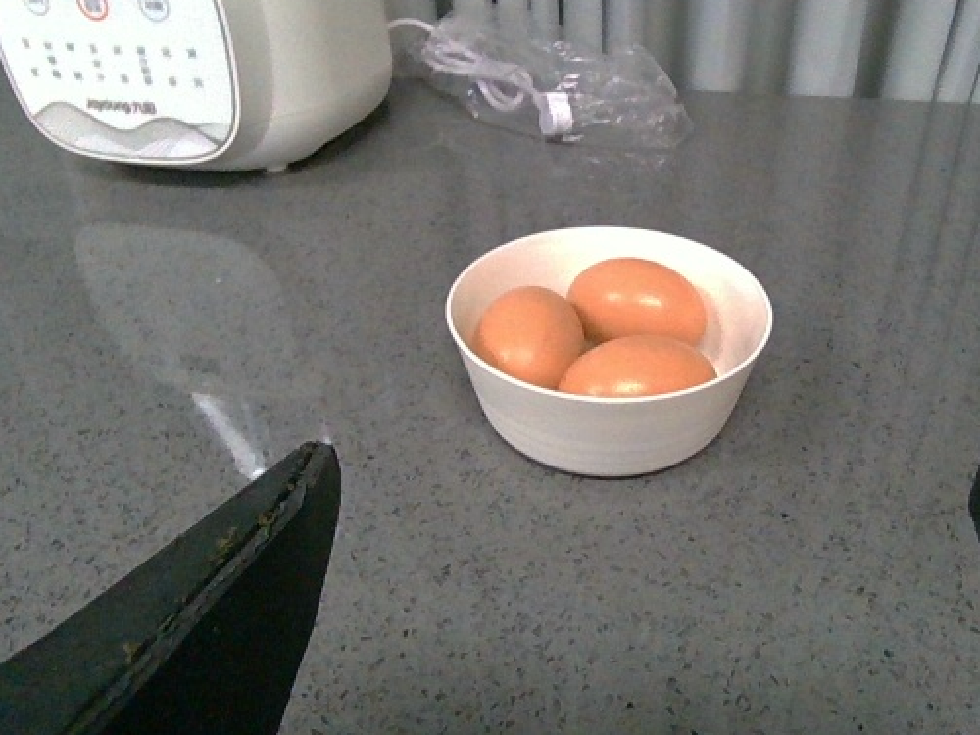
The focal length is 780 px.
Prompt: I need the approach-axis distance from the fingertips to the bowl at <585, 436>.
a) 3.0 in b) 4.7 in c) 1.9 in d) 1.2 in
Response: b

Prompt: how far forward must the claw go to be level with the egg at <628, 367>
a) 9.9 in b) 1.5 in c) 5.3 in d) 2.9 in
Response: c

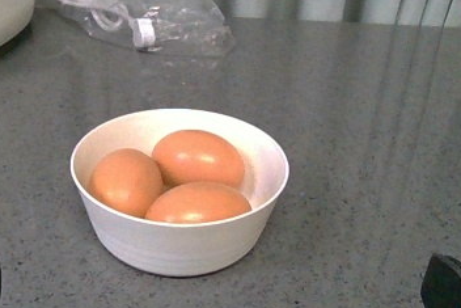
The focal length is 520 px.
Prompt: I need the approach-axis distance from the fingertips to the egg at <204, 201>.
a) 2.7 in b) 5.3 in
Response: b

Prompt: how far forward must the claw go to be level with the bowl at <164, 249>
a) 4.6 in b) 10.1 in c) 48.5 in d) 22.2 in
Response: a

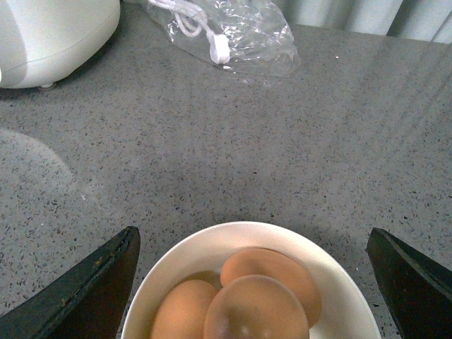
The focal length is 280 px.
Prompt: I need the approach-axis distance from the fingertips to the egg at <269, 263>.
a) 0.6 in b) 1.1 in
Response: b

Prompt: how far forward must the claw go to be level with the bowl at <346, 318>
Answer in inches.
Response: 0.4 in.

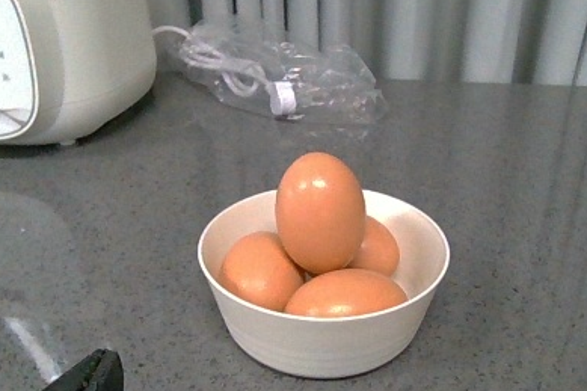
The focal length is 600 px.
Prompt: I need the approach-axis distance from the fingertips to the egg at <322, 209>.
a) 3.1 in b) 6.4 in c) 2.2 in d) 4.4 in
Response: b

Prompt: how far forward must the claw go to be level with the bowl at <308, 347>
a) 9.7 in b) 4.7 in
Response: b

